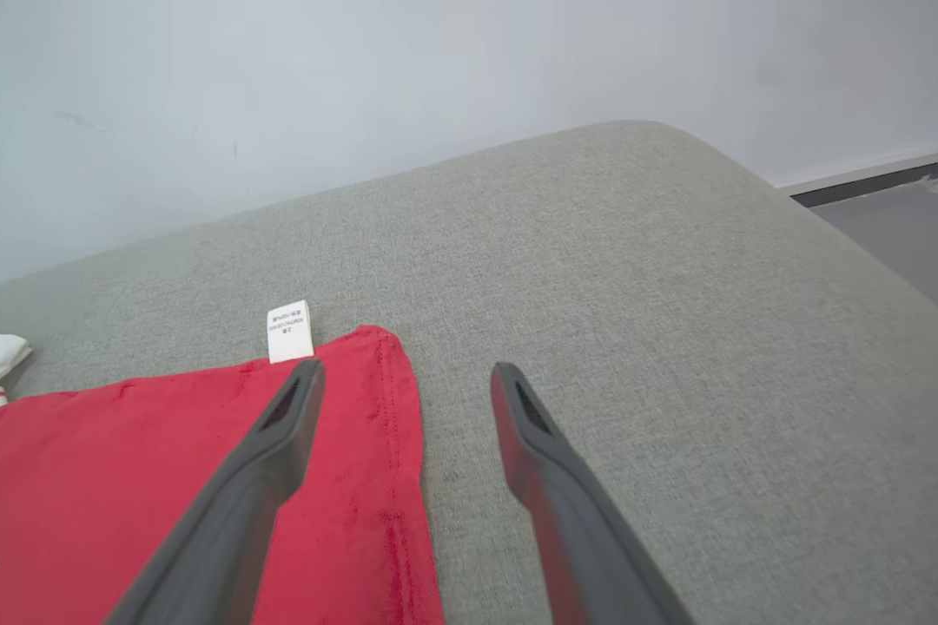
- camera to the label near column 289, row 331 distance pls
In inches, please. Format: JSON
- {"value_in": 9.5}
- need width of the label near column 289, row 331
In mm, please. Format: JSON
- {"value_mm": 25}
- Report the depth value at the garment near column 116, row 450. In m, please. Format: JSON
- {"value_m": 0.222}
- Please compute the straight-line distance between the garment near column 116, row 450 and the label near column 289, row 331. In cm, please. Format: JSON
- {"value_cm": 10.9}
